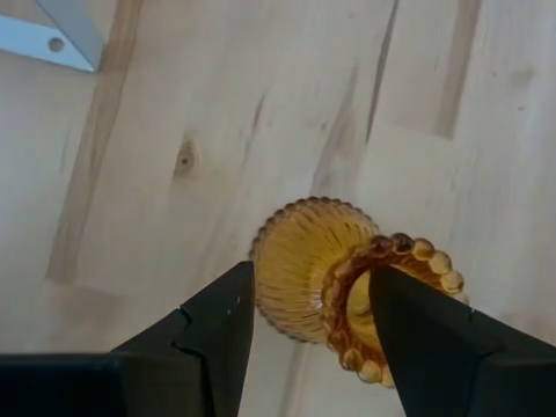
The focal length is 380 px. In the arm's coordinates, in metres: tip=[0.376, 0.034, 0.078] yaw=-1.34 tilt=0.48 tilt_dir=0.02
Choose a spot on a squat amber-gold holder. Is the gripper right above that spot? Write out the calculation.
Squat amber-gold holder: pixel (314, 229)
Spot straight below the gripper: (293, 270)
Offset right in the picture ≈ 0.009 m
Offset up in the picture ≈ 0.016 m
Picture right, in the arm's axes = (cos(yaw), sin(yaw)) = (cos(-1.34), sin(-1.34)) = (0.229, -0.973)
Picture up, in the arm's axes = (-sin(yaw), cos(yaw)) = (0.973, 0.229)
Move = offset right × picture right + offset up × picture up = 0.009 × (0.229, -0.973) + 0.016 × (0.973, 0.229) = (0.018, -0.005) m
Goal = tip + move = (0.376, 0.034) + (0.018, -0.005) = (0.394, 0.029) m
Distance to move = √(0.018² + (-0.005)²) = 0.019 m
Lined up (within 0.02 m)? 0.019 < 0.02, so yes
